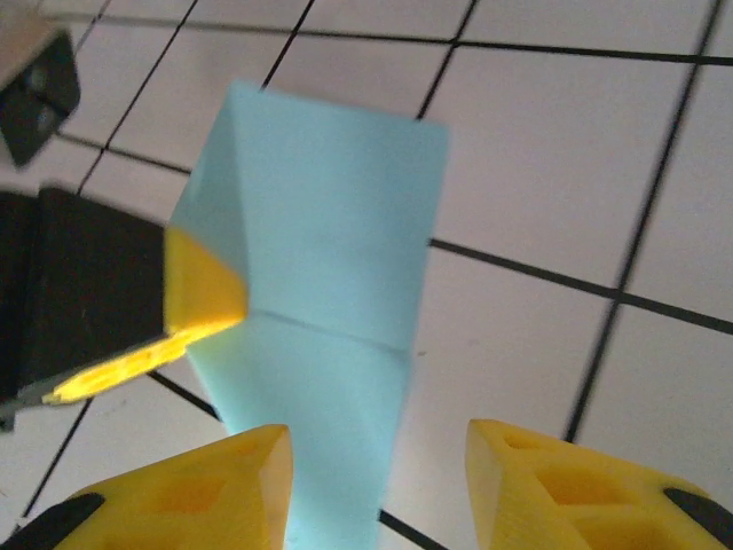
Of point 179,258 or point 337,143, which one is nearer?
point 179,258

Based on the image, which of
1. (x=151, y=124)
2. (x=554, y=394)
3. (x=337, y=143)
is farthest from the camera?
(x=151, y=124)

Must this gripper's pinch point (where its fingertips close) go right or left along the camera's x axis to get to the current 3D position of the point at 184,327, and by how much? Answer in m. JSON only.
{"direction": "left", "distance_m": 0.056}

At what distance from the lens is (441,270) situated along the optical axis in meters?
0.178

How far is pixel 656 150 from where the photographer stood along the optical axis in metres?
0.165

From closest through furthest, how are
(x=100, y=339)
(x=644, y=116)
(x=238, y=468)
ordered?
1. (x=238, y=468)
2. (x=100, y=339)
3. (x=644, y=116)

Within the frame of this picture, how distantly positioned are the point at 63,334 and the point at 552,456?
119 millimetres

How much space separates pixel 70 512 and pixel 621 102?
0.682 ft

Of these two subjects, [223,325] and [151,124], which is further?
[151,124]

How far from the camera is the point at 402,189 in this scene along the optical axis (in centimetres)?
19.7

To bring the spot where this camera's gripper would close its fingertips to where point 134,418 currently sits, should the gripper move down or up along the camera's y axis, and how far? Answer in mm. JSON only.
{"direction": "down", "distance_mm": 29}

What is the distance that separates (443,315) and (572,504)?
10.8 cm

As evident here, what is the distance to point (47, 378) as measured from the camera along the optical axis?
112 mm

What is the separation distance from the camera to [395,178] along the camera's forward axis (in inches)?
7.89

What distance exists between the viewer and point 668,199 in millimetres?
157

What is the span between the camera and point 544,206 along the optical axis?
0.172 meters

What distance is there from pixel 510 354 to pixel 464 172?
0.078m

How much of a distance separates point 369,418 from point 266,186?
4.93 inches

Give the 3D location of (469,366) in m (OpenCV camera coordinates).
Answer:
(0.037, 0.031, 0.162)

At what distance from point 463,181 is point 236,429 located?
13.9cm

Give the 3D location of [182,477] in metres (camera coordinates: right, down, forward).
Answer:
(-0.029, 0.031, 0.071)

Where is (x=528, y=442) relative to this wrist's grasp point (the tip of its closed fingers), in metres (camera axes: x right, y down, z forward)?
(0.026, -0.006, -0.014)

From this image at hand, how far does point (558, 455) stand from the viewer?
73mm

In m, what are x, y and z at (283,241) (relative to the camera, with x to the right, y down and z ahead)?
(-0.038, -0.018, 0.211)

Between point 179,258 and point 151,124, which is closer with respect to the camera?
point 179,258

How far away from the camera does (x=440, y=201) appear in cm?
18.9

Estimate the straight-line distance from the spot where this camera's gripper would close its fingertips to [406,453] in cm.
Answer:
7.2
